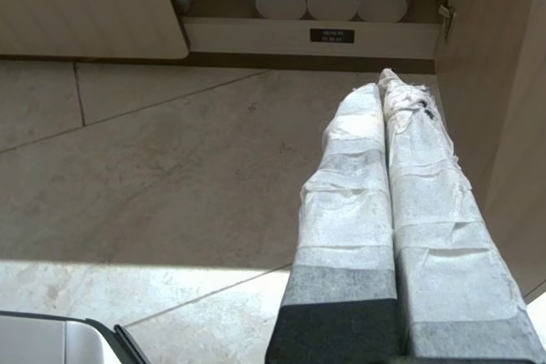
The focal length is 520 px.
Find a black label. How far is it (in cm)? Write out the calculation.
Location: (322, 35)
Edges: (310, 35), (354, 36)
Apparent size = sqrt((354 - 310)^2 + (36 - 35)^2) = 44 px
Physical size: about 6.9 cm
Distance from the camera = focal length * physical size / apparent size = 520 * 6.9 / 44 = 81.5 cm
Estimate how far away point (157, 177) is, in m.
0.796
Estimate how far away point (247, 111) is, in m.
0.862
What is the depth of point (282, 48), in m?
0.852
